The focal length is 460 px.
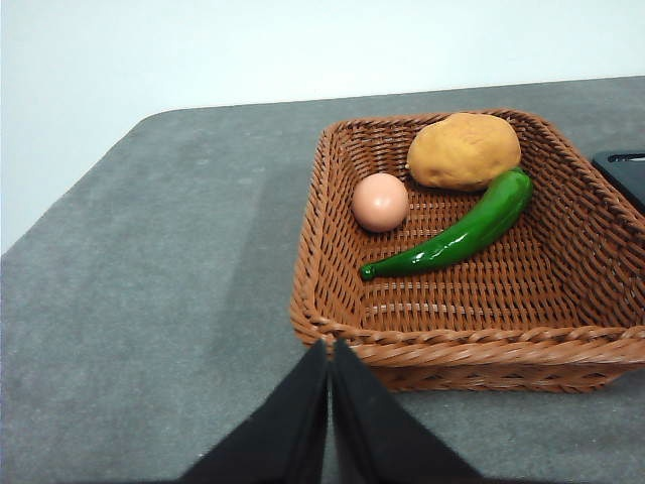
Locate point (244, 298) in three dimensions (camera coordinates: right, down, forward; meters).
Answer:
(-0.061, 0.040, 0.323)

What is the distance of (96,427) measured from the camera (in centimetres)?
24.4

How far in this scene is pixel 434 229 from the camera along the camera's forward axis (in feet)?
1.18

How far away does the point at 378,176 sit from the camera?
0.35 meters

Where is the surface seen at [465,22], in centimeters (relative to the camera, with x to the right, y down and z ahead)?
(18.9, -30.8, 64.4)

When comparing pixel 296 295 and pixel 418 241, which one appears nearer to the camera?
pixel 296 295

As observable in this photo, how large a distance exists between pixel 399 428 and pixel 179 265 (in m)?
0.31

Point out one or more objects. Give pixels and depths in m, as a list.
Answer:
- small pale pink fruit (380, 200): 0.337 m
- green pepper (454, 239): 0.309 m
- wicker basket (475, 349): 0.192 m
- orange-yellow fruit (465, 148): 0.363 m

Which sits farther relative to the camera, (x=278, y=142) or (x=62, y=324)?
(x=278, y=142)

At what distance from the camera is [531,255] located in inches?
12.85

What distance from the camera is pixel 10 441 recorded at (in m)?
0.24

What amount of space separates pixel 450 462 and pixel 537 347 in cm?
13.9

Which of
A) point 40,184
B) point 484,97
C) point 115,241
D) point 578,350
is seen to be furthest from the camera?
point 40,184

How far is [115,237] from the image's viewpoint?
1.330 ft

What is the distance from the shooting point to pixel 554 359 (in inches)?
7.40

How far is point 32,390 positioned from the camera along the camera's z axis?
10.52 inches

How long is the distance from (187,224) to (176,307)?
0.12m

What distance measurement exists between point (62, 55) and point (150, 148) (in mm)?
226
